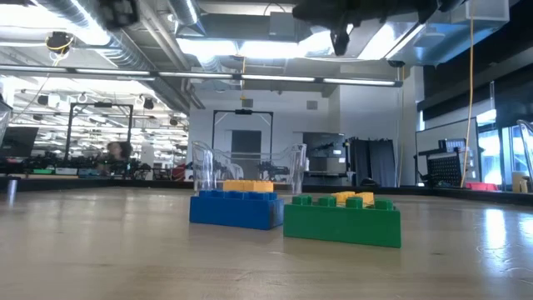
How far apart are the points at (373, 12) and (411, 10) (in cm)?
6.5
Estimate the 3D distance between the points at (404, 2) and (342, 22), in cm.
9.3
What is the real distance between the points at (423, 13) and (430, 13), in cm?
1.7
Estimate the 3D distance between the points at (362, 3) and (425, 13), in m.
0.108
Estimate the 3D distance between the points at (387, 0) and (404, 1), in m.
0.030
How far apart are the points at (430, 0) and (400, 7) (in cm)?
4.3
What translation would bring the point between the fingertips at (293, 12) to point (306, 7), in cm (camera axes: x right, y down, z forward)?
2.0, -0.2, -1.1
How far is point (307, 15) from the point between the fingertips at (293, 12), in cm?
2.4
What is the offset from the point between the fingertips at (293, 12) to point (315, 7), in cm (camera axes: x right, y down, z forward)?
3.1, 0.1, -1.7
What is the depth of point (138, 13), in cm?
40.6
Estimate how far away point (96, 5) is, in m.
0.360
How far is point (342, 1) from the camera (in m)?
0.391
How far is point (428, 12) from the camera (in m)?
0.415
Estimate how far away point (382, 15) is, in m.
0.426
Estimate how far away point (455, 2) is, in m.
0.424
